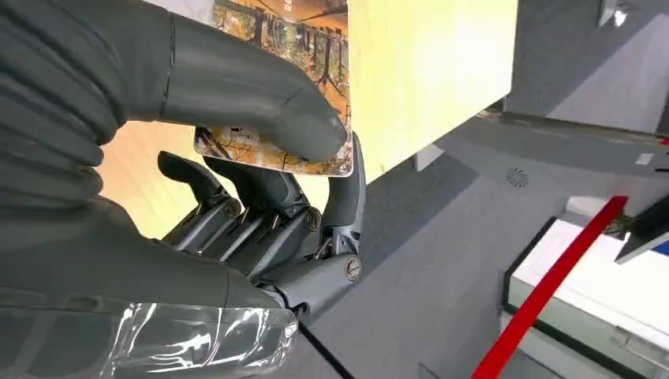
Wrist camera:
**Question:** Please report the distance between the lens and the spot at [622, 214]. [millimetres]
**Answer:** 1118

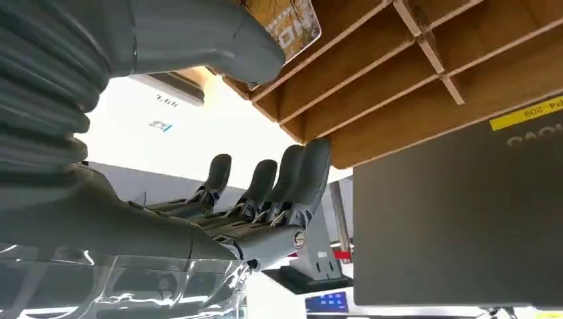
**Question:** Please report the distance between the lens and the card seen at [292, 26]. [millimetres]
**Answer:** 140

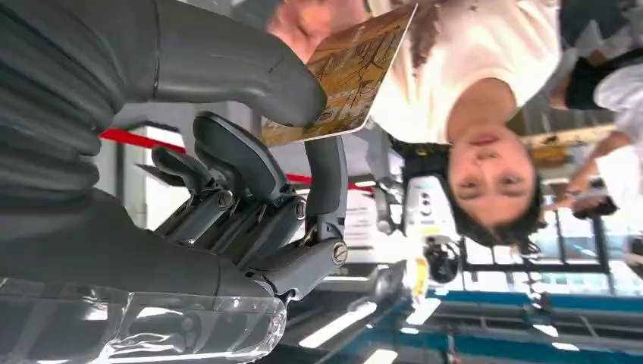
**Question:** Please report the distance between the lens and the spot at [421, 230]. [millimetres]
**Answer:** 1563

